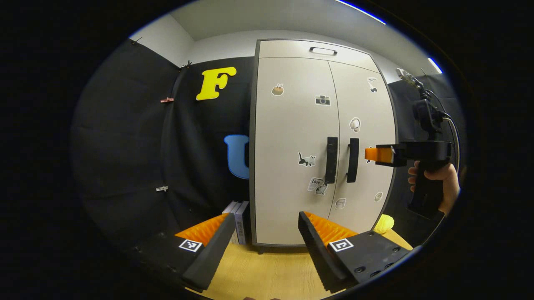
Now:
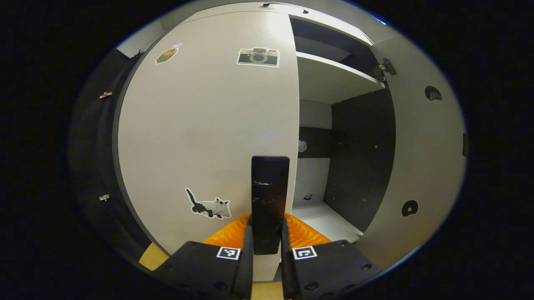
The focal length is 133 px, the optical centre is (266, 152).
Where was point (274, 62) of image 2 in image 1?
[328, 103]
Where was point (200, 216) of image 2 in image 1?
[301, 165]
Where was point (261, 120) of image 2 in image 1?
[327, 126]
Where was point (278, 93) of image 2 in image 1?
[331, 117]
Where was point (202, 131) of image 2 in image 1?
[307, 130]
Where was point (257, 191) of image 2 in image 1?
[329, 147]
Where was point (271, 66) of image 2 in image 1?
[328, 105]
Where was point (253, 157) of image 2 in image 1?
[328, 137]
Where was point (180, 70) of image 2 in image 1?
[291, 103]
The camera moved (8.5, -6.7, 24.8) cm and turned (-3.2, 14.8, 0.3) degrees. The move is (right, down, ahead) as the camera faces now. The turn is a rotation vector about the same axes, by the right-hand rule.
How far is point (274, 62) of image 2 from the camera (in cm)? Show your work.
Match in image 1: (328, 103)
Lens distortion: too large to triangulate
Estimated depth ≈ 12.2 cm
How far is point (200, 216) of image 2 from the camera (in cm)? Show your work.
Match in image 1: (301, 165)
Lens distortion: too large to triangulate
Estimated depth ≈ 13.3 cm
